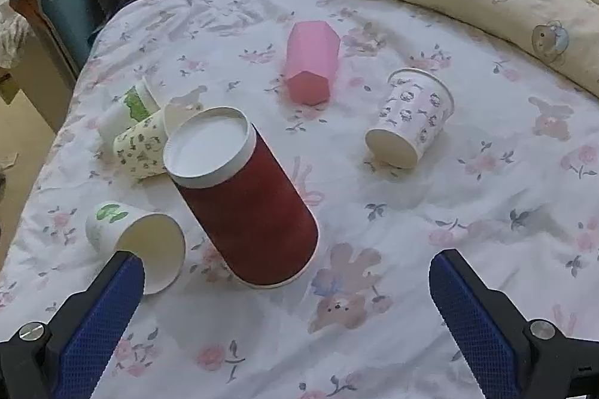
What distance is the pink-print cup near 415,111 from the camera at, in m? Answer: 0.303
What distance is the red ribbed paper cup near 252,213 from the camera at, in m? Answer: 0.231
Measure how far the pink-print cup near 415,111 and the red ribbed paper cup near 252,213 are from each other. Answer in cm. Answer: 16.8
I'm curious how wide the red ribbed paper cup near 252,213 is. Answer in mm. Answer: 65
